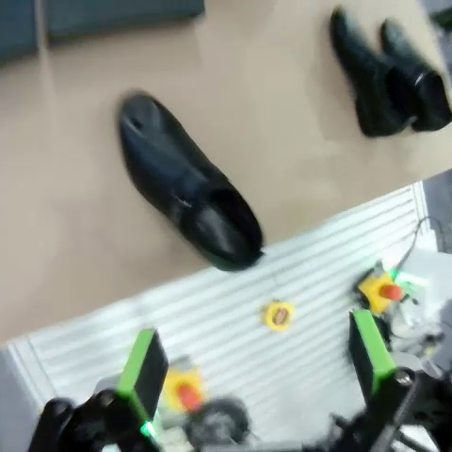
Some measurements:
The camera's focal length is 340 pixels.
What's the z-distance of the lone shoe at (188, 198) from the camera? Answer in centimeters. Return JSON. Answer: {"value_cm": 37.5}
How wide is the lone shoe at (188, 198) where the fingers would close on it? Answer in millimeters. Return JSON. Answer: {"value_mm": 85}
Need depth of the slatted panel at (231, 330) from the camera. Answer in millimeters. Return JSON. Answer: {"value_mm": 652}
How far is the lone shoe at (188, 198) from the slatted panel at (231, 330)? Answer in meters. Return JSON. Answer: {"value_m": 0.361}
